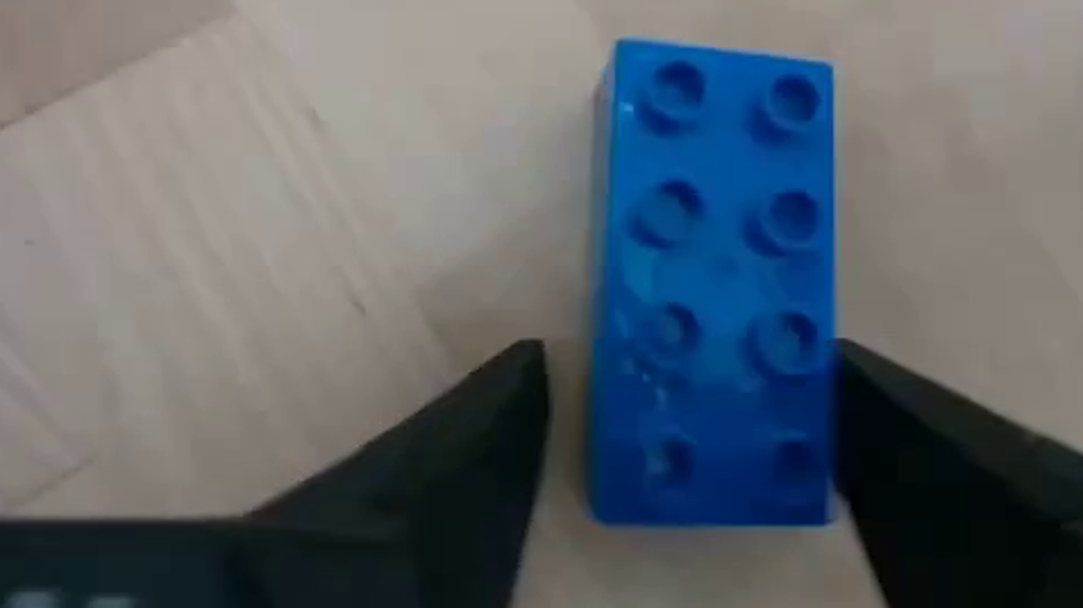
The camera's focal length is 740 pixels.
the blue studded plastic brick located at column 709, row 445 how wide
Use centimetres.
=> 3.1
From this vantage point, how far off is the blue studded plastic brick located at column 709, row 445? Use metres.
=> 0.090
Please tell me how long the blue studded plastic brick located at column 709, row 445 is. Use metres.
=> 0.059
